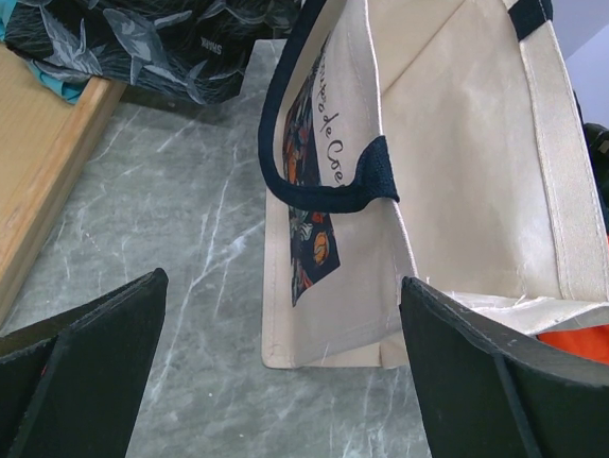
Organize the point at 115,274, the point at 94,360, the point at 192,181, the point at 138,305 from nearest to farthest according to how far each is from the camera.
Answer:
the point at 94,360
the point at 138,305
the point at 115,274
the point at 192,181

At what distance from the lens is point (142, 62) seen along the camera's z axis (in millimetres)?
390

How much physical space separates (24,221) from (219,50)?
213 mm

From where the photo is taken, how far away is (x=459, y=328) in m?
0.09

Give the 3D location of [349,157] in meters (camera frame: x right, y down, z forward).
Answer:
(0.027, -0.043, 0.254)

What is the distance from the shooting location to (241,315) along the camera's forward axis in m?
0.40

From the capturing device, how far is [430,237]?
0.40m

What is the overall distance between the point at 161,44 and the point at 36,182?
0.17 meters

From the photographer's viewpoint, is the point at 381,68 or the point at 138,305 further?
the point at 381,68

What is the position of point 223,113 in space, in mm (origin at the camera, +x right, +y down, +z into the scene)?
(-96, -137, 493)

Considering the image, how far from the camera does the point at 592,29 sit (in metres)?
0.83

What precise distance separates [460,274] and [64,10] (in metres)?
0.43

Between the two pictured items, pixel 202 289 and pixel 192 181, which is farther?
pixel 192 181

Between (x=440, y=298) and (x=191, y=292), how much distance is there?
314 millimetres

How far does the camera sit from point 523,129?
0.32 meters

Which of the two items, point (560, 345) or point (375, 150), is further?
point (560, 345)

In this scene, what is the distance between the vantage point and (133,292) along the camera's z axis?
122 millimetres

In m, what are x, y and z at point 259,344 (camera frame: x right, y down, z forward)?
(-0.043, 0.111, 0.398)

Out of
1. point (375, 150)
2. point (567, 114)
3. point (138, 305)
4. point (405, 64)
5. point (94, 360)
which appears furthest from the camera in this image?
point (405, 64)

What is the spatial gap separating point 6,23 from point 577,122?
1.549ft

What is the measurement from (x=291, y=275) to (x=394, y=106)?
0.802 feet

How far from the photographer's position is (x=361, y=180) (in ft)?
0.70

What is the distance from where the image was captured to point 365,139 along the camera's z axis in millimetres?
236
